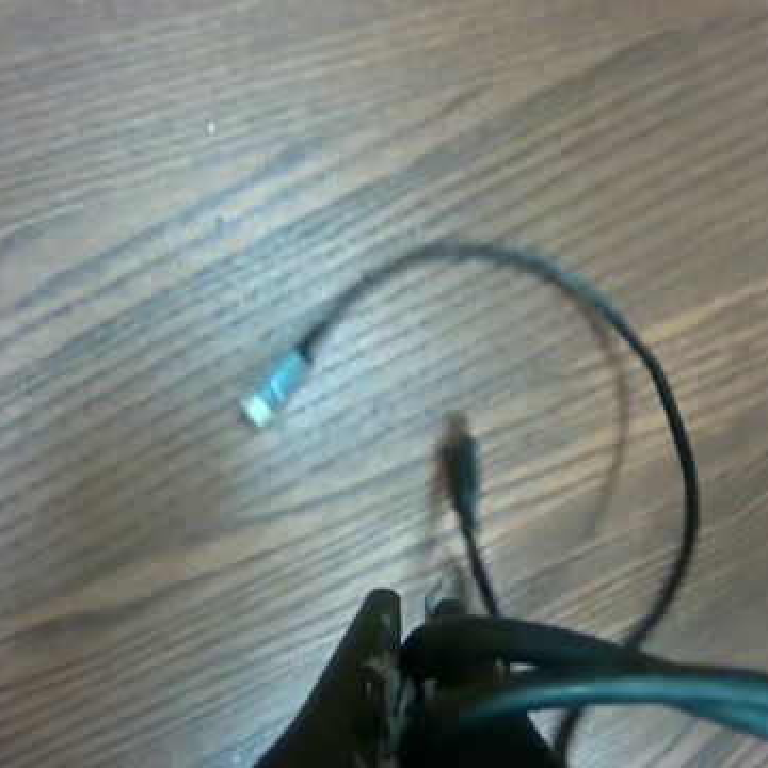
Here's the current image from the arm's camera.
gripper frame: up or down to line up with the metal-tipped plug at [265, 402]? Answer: Down.
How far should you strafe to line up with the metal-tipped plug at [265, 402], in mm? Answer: 58 millimetres left.
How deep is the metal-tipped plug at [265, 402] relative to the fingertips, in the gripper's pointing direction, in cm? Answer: 15.2 centimetres.
